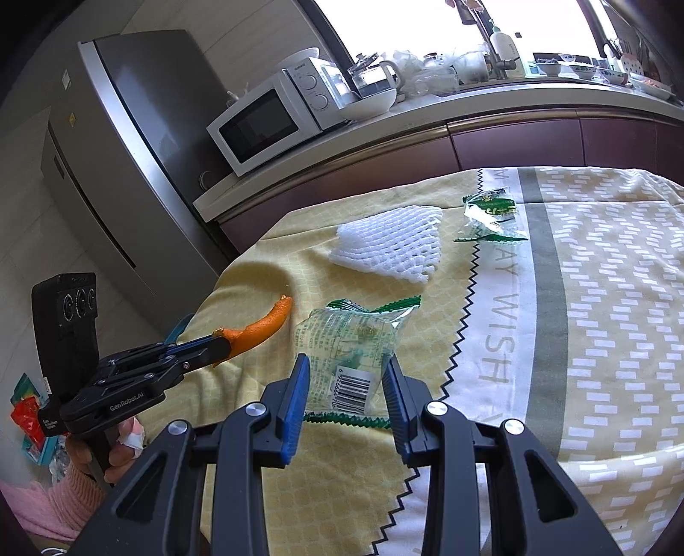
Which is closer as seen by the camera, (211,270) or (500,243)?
(500,243)

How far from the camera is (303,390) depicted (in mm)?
97

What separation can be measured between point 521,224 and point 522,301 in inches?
3.63

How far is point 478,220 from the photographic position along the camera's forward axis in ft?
0.633

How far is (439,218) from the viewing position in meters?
0.235

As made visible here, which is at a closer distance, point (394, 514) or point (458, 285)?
point (394, 514)

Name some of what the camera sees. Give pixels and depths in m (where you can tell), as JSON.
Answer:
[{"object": "fridge", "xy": [128, 149]}, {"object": "white foam fruit net", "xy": [388, 247]}, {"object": "barcode", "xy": [351, 391], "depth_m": 0.110}]

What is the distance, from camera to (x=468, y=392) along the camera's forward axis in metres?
0.126

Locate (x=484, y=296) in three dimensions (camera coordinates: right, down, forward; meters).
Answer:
(0.098, 0.000, 0.165)

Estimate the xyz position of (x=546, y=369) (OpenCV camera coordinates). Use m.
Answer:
(0.112, 0.041, 0.109)

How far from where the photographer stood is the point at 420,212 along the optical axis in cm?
24.3

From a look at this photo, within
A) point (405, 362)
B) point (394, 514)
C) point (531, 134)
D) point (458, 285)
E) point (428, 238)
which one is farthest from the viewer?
point (531, 134)

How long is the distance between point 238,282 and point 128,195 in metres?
0.691

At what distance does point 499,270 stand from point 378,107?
0.607 m

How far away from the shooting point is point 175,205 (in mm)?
660

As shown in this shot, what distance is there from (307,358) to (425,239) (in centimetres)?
15.1

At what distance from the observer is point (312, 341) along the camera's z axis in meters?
0.124

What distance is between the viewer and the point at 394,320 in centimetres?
12.2
